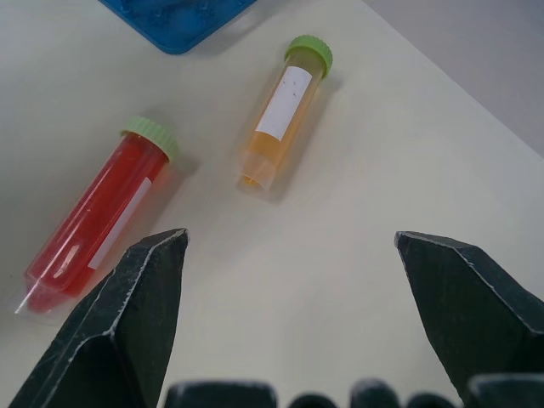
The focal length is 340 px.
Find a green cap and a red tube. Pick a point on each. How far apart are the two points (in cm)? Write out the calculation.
Green cap: at (140, 125), depth: about 20.1 cm
Red tube: at (57, 275), depth: about 17.1 cm
Gap across the image: about 9.0 cm
Depth gap = 20.1 - 17.1 = 3.0 cm
Distance = sqrt(gap across the image^2 + depth gap^2) = sqrt(9.0^2 + 3.0^2) = 9.5 cm
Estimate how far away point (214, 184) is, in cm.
22.5
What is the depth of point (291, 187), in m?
0.24
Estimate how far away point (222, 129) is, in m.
0.24
